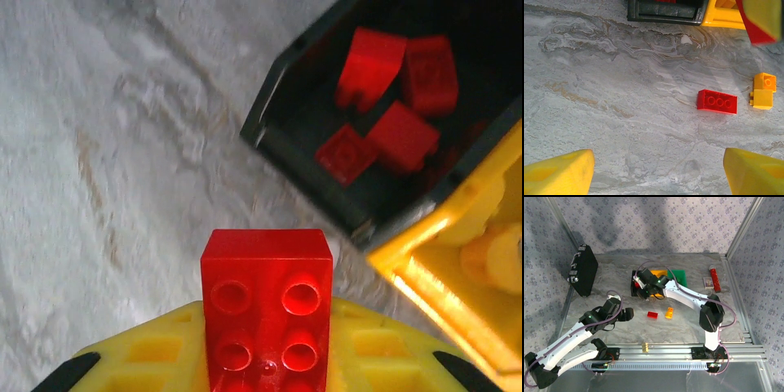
Measured from the camera, the closer of the yellow bin seen at column 457, row 269 and the glossy held red brick seen at column 268, row 286 is the glossy held red brick.
From where the picture was taken, pixel column 506, row 356 is about 18.7 cm away.
The depth of pixel column 35, row 169 is 26.5 cm.
Going straight from the square-walled black bin seen at column 269, row 114 to the glossy held red brick seen at column 268, row 286 covers 15.6 cm.
The actual distance between the yellow bin seen at column 457, row 269 and pixel column 35, row 169 is close to 34.3 cm.
The picture puts the square-walled black bin seen at column 269, row 114 at a depth of 21.1 cm.
Between pixel column 375, row 224 and pixel column 213, row 54, the one that comes first in depth is pixel column 375, row 224.
